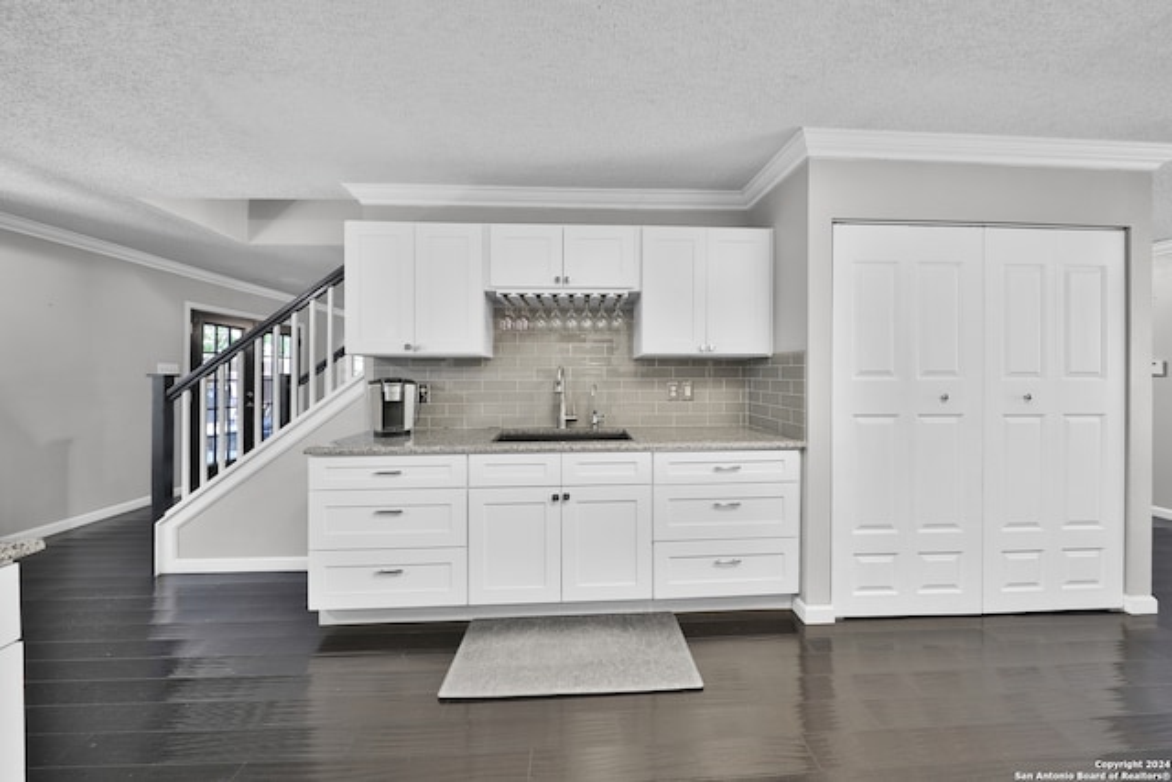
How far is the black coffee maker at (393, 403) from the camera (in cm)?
311.3
